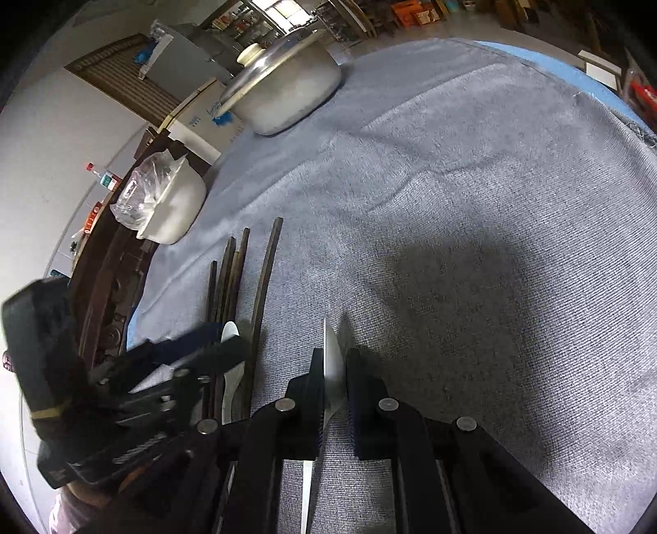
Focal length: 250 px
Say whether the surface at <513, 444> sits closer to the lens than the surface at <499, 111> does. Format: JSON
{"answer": true}
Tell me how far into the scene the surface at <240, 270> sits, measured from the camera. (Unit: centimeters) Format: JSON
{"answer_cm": 22.3}
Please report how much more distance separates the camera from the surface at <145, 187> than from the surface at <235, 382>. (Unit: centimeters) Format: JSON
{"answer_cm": 14.6}
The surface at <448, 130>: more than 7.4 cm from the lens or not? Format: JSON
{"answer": true}
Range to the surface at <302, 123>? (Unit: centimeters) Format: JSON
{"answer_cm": 29.3}
